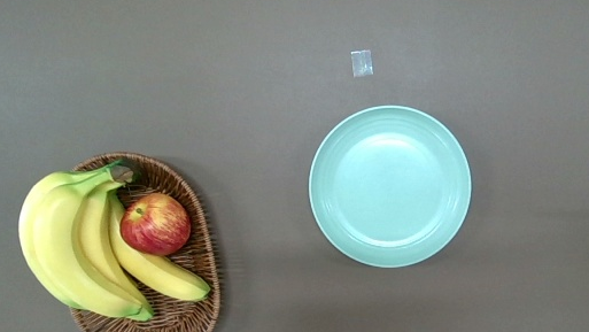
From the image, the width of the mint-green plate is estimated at 19.7 centimetres.
